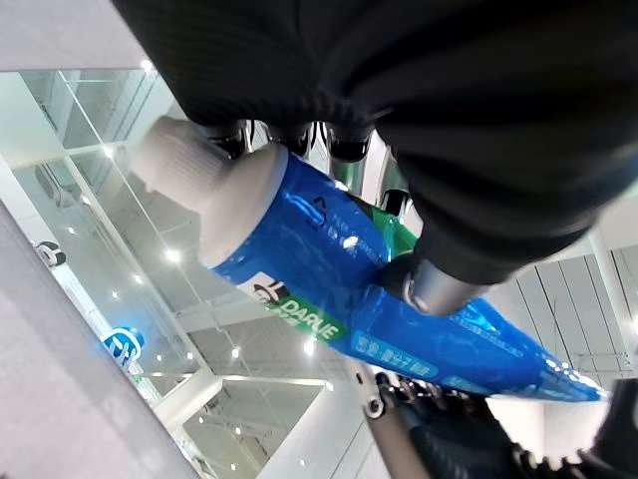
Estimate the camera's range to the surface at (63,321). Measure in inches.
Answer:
13.7
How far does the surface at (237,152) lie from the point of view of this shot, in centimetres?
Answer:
9.5
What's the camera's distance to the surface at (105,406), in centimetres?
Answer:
36.0
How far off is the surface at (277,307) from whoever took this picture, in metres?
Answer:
0.108
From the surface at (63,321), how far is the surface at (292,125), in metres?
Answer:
0.401
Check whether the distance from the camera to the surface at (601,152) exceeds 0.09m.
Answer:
no
